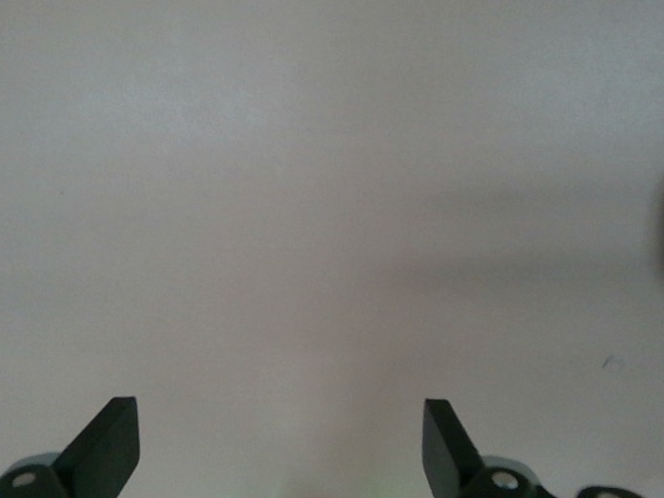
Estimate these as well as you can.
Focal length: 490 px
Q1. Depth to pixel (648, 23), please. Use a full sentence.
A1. Measured from the camera, pixel (648, 23) is 22.0 inches away.

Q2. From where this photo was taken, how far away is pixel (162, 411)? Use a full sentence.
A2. The photo places pixel (162, 411) at a depth of 26.9 inches.

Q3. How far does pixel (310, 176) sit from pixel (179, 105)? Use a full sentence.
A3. Pixel (179, 105) and pixel (310, 176) sit about 7.3 inches from each other.

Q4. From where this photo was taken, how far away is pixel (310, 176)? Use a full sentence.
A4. The estimated depth of pixel (310, 176) from the camera is 23.5 inches.

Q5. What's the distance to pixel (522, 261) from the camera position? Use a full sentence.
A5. The camera's distance to pixel (522, 261) comes out to 24.5 inches.

